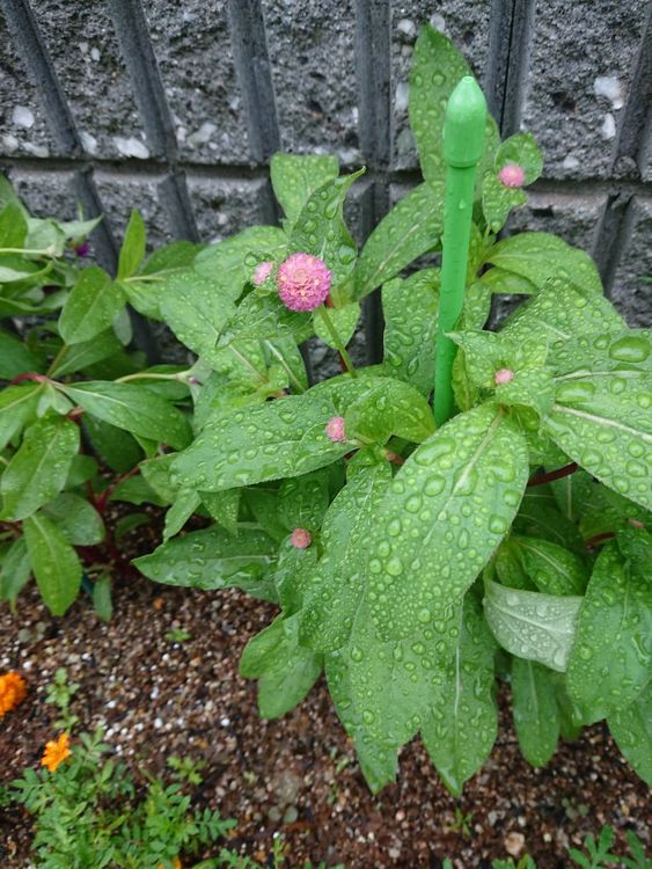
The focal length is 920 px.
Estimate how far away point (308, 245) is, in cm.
36.3
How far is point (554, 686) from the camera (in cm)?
49.7
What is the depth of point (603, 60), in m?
0.45
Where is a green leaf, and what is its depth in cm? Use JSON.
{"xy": [442, 518], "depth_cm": 31.9}
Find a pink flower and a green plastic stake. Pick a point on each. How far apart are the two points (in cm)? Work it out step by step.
Pink flower: at (303, 282), depth ≈ 34.4 cm
Green plastic stake: at (455, 225), depth ≈ 32.1 cm
Difference in the image plane ≈ 5.6 cm
Depth difference = 34.4 - 32.1 = 2.3 cm
Straight-line distance = √(difference in the image plane² + depth difference²) = √(5.6² + 2.3²) = 6.1 cm
